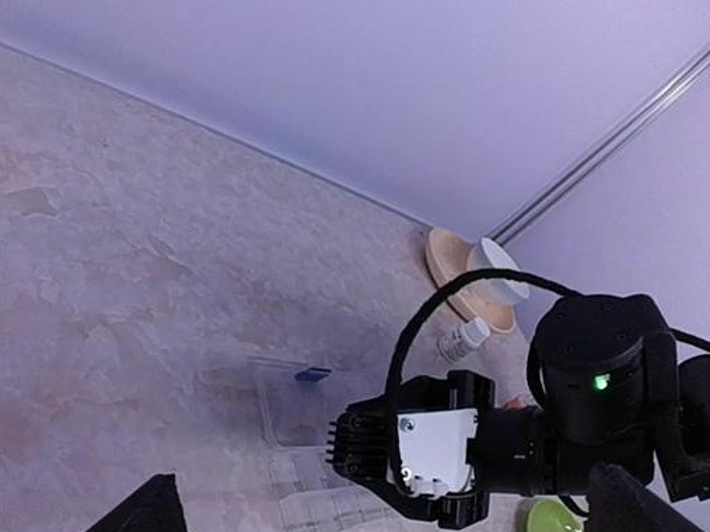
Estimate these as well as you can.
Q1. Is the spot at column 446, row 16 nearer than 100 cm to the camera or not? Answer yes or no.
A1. Yes.

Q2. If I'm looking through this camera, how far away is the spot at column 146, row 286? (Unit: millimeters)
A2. 349 mm.

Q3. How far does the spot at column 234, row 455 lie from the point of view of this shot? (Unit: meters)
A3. 0.310 m.

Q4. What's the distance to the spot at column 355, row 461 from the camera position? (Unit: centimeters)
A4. 23.5 cm.

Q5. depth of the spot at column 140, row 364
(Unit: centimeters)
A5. 30.5 cm.

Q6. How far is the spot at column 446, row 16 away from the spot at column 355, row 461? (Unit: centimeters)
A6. 53.6 cm.

